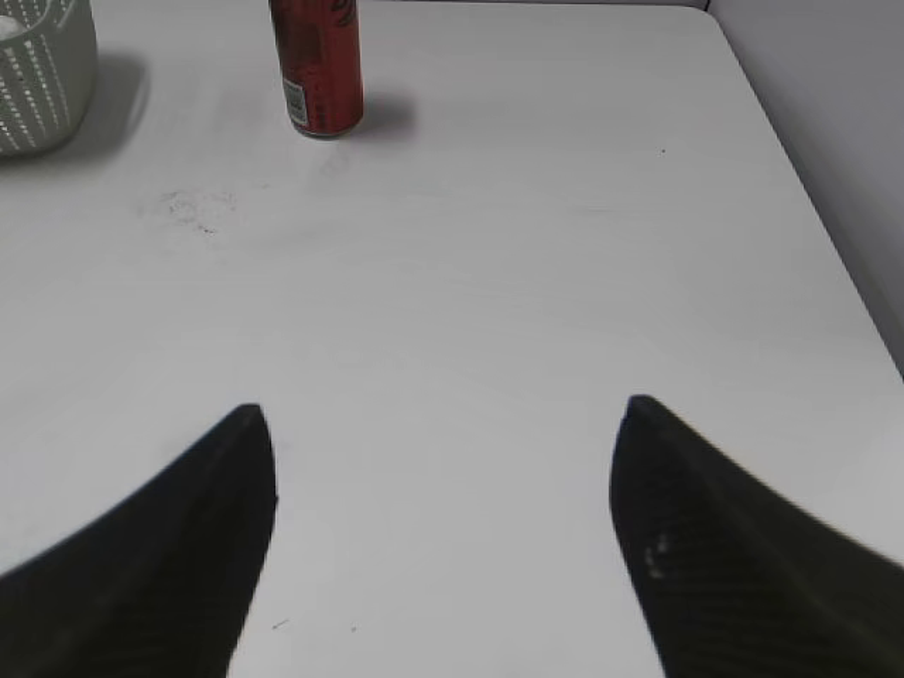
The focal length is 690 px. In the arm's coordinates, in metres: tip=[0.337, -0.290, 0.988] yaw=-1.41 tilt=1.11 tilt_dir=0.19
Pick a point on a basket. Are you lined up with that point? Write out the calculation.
Basket: pixel (48, 62)
Where the gripper would land if lowered vertically: below the picture
Error right in the picture ~ -0.249 m
Error up in the picture ~ 0.343 m
Picture right, in the arm's axes = (cos(yaw), sin(yaw)) = (cos(-1.41), sin(-1.41)) = (0.160, -0.987)
Picture up, in the arm's axes = (-sin(yaw), cos(yaw)) = (0.987, 0.160)
Move = error right * picture right + error up * picture up = -0.249 * (0.160, -0.987) + 0.343 * (0.987, 0.160) = (0.299, 0.301) m
New position = tip + move = (0.337, -0.290) + (0.299, 0.301) = (0.636, 0.011) m
Distance to move = sqrt(0.299**2 + 0.301**2) = 0.424 m
Lined up (within 0.02 m)? 0.424 >= 0.02, so no
